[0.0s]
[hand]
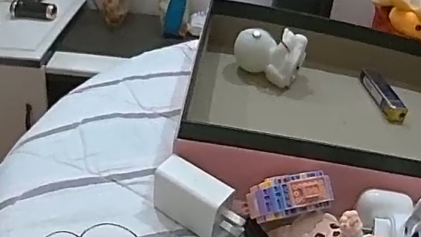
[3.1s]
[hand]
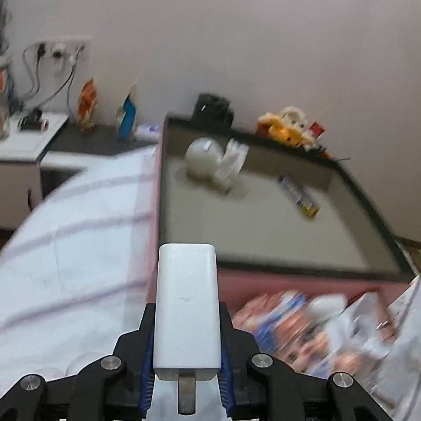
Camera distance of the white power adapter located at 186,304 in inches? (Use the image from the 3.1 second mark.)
3.7
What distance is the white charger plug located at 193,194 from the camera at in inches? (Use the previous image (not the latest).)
11.4
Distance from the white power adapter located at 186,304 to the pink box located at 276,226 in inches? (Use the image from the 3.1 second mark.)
9.0
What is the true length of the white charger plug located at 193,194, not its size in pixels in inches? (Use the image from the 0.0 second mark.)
2.6
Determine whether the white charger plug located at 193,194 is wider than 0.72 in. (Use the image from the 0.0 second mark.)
Yes.
